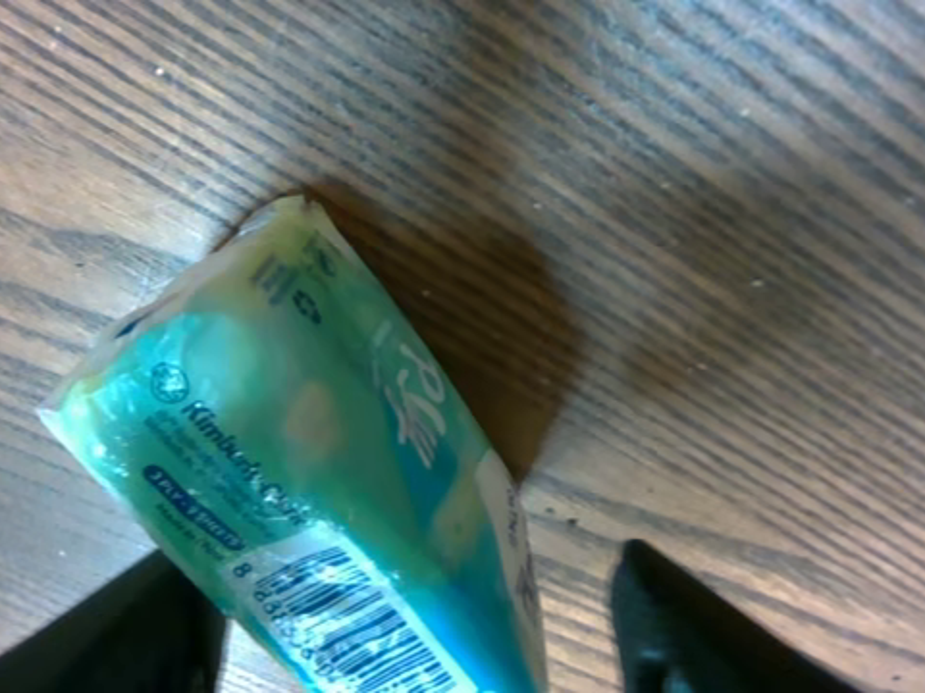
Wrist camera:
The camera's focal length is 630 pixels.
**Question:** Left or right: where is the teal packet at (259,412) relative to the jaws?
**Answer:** Left for the teal packet at (259,412).

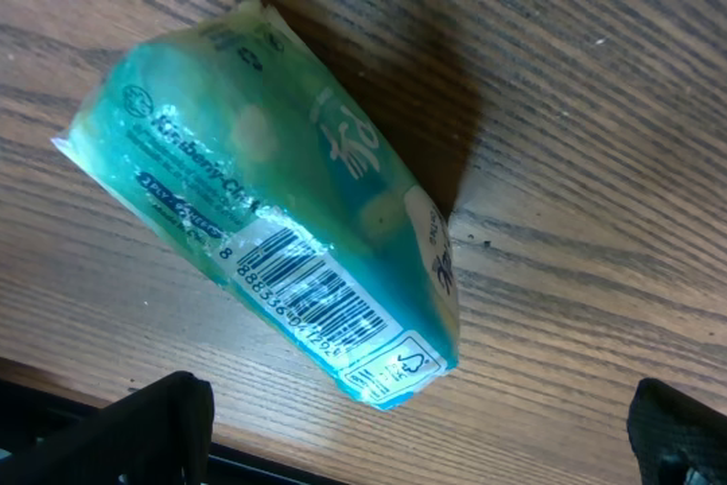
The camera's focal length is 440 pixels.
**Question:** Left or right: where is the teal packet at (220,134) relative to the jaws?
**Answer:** Left for the teal packet at (220,134).

